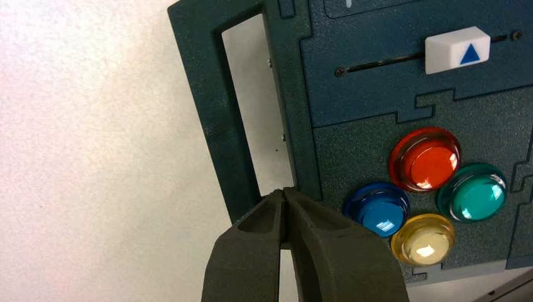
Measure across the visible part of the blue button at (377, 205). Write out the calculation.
Real size ≈ 2.7 cm
Edges: (354, 191), (404, 221)
Apparent size = √((404 - 354)² + (221 - 191)²) = 58 px
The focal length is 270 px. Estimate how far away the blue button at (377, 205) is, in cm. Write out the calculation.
Distance from the camera = focal length × real size / apparent size = 270 × 2.7 / 58 = 12.6 cm
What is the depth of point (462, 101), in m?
0.113
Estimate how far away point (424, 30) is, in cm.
10.1
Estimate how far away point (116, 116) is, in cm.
20.1
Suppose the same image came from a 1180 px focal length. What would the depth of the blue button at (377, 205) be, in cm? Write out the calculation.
Distance from the camera = focal length × real size / apparent size = 1180 × 2.7 / 58 = 54.9 cm
